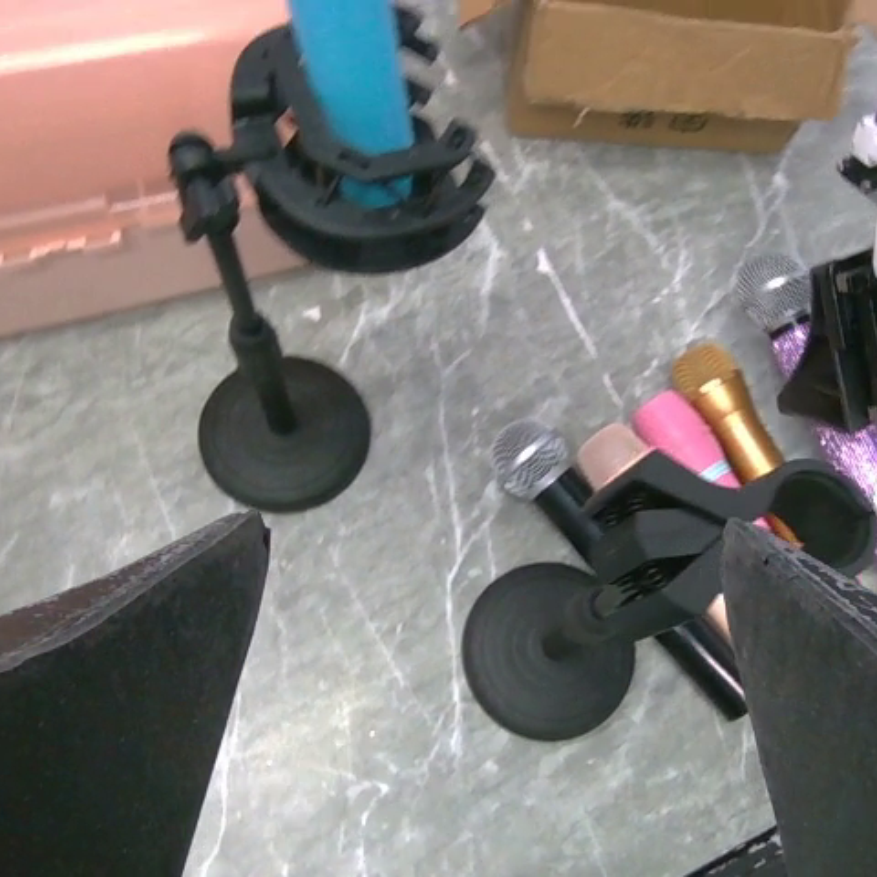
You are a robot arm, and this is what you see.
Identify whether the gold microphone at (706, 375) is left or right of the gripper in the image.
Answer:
Right.
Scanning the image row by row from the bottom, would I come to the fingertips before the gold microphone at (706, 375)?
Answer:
Yes.
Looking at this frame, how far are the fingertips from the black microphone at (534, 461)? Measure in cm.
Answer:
~35.1 cm.
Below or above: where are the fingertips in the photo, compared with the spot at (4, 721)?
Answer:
Above.
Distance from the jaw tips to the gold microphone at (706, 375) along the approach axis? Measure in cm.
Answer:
~30.0 cm.
